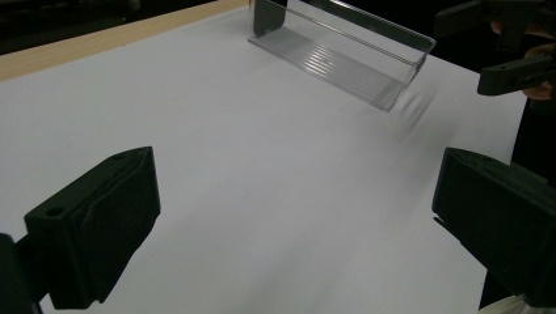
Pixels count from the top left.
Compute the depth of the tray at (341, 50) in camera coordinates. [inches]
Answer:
The camera is 15 inches from the tray at (341, 50).
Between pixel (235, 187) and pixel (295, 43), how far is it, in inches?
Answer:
About 10 inches apart.
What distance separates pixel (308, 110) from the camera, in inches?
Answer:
It's about 14 inches away.
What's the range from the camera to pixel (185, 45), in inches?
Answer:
17 inches, roughly.
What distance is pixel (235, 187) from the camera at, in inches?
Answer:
Around 10 inches.
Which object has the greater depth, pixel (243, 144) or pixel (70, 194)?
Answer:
Pixel (243, 144), it's more distant.
